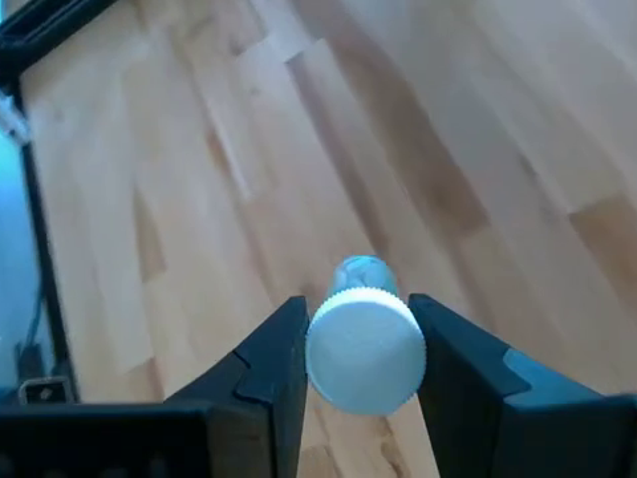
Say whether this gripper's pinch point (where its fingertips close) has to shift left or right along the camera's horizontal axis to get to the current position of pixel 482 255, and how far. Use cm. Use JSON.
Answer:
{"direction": "right", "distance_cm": 10.9}

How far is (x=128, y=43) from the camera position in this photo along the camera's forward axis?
49.9 cm

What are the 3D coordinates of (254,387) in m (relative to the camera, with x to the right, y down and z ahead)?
(-0.009, 0.022, 0.063)

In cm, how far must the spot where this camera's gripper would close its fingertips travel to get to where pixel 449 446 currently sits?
3.9

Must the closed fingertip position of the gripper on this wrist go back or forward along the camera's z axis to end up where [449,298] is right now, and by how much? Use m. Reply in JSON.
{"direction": "forward", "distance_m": 0.205}

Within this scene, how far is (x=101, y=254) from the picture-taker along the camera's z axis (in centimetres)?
44.0

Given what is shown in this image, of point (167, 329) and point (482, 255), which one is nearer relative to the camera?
point (482, 255)

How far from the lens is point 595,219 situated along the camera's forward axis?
0.961ft

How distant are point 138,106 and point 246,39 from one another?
0.460 feet

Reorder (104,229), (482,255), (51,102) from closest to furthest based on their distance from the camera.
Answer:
(482,255) → (104,229) → (51,102)

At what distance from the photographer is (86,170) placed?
1.559 feet

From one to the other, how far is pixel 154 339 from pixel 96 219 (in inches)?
6.00

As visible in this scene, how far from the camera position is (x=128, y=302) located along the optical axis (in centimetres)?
41.5

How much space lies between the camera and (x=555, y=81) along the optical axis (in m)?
0.322

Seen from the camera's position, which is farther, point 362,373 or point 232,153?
point 232,153

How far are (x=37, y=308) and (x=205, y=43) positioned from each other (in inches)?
13.15

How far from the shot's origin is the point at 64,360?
42.2 cm

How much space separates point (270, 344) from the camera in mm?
77

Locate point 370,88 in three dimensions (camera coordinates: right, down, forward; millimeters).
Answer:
(46, -131, 375)

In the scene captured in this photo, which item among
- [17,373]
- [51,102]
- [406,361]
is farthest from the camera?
[51,102]

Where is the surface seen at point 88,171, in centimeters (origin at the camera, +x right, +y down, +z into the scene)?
(-25.4, -7.4, 47.4)

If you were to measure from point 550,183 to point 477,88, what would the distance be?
96mm

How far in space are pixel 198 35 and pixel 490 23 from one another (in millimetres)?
295

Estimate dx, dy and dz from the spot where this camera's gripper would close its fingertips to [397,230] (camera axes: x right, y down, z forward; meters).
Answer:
(0.051, -0.025, 0.230)

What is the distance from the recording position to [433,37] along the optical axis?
365mm

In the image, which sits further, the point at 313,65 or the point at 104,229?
the point at 104,229

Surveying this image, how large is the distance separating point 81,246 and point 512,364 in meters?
0.475
